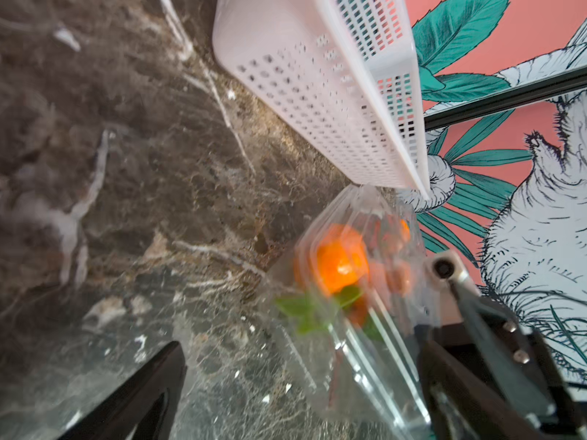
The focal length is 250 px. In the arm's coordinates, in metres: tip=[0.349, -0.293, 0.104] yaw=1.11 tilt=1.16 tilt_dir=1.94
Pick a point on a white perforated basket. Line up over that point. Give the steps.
White perforated basket: at (323, 57)
Spot straight below the gripper: (173, 332)
Error right in the picture ~ 0.021 m
Error up in the picture ~ 0.149 m
Picture right, in the arm's axes = (cos(yaw), sin(yaw)) = (cos(1.11), sin(1.11)) = (0.445, 0.896)
Picture up, in the arm's axes = (-sin(yaw), cos(yaw)) = (-0.896, 0.445)
Move = error right * picture right + error up * picture up = 0.021 * (0.445, 0.896) + 0.149 * (-0.896, 0.445) = (-0.124, 0.085) m
Goal = tip + move = (0.349, -0.293) + (-0.124, 0.085) = (0.225, -0.208) m
Distance to move = sqrt((-0.124)**2 + 0.085**2) = 0.150 m
Lined up already (within 0.02 m)? 0.150 >= 0.02, so no
